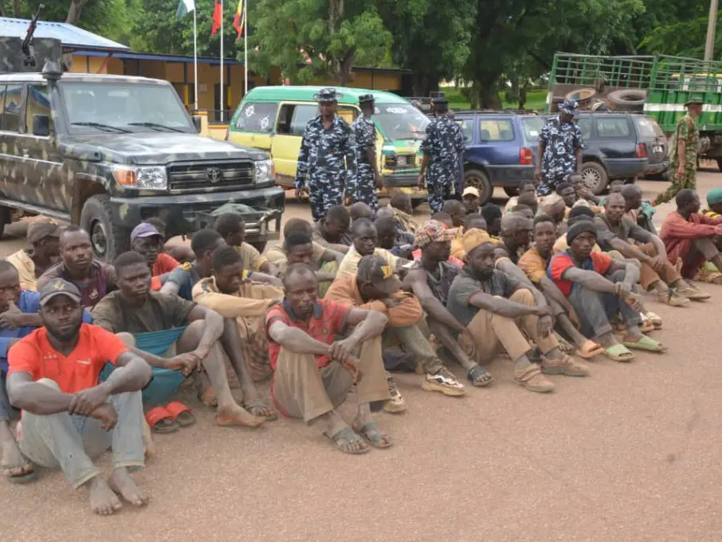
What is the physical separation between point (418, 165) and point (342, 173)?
3.75 metres

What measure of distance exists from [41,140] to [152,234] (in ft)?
12.5

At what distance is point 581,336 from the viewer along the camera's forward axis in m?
6.21

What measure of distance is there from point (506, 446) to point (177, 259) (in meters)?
3.12

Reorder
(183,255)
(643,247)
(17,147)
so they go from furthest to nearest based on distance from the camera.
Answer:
(17,147)
(643,247)
(183,255)

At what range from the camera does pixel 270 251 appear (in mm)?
6713

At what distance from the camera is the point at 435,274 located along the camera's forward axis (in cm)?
593

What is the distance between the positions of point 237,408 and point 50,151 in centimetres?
521

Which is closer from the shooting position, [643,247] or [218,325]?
[218,325]

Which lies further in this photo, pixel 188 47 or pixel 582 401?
pixel 188 47

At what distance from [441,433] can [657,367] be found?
2098mm

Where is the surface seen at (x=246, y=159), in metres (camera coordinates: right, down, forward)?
(-1.19, -1.15, 8.64)

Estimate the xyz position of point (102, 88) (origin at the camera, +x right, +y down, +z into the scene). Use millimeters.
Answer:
(-2844, -2007, 9192)

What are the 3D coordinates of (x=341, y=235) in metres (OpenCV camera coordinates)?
(-0.17, -0.31, 7.19)

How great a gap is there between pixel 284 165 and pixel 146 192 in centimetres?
596

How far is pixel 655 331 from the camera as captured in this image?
702cm

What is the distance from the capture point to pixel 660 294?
311 inches

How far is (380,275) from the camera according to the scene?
5144 millimetres

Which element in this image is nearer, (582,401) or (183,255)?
(582,401)

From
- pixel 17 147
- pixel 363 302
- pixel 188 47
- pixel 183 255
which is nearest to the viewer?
pixel 363 302

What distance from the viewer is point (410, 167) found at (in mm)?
12886

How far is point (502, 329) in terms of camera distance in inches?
218

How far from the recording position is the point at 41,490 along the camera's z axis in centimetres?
397
